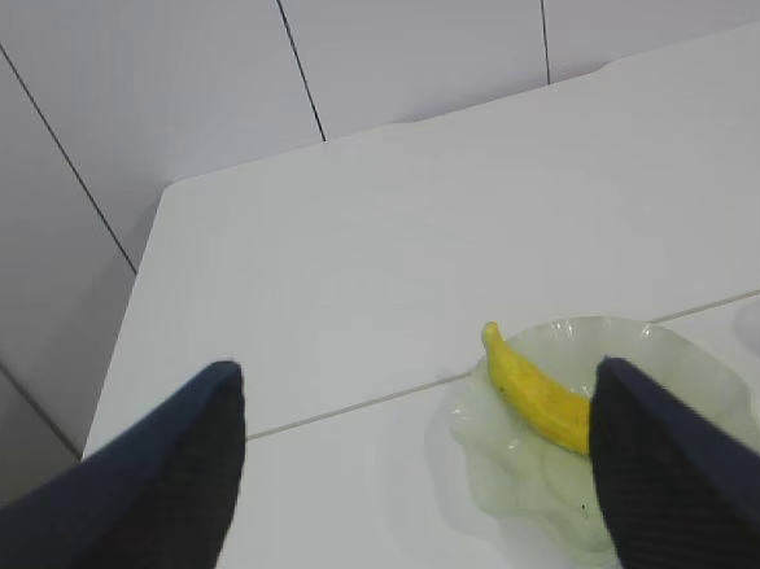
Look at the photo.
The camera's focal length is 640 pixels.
The gripper should point straight at the pale green plate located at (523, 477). How far must it move in each in-plane direction, in inches? Leave out the unit. Use signs: + is right and up.
Answer: [3.5, -11.1]
What vertical jog, in the gripper's own frame, puts the fingertips in line with the banana, in inches? Leave out the unit. Use signs: + is up.
Answer: -9.5
Is the banana positioned to the left or right of the gripper in this frame?
Answer: right
